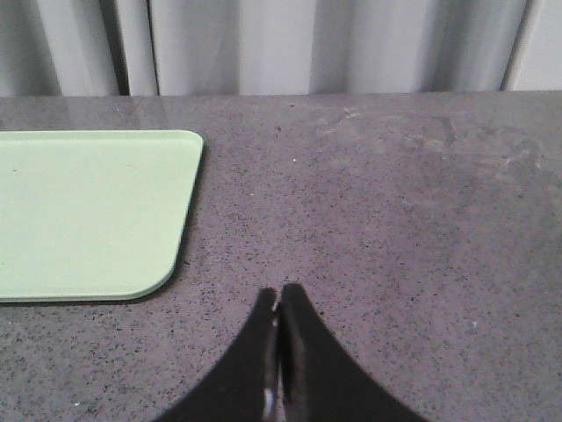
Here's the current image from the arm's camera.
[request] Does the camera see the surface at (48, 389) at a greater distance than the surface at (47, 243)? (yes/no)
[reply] no
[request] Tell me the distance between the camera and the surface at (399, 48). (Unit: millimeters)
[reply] 632
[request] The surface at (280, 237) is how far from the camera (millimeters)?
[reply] 400
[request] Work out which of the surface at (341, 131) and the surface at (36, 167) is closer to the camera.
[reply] surface at (36, 167)
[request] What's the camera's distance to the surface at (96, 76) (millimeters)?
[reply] 642
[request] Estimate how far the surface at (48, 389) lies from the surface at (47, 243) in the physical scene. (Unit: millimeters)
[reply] 146
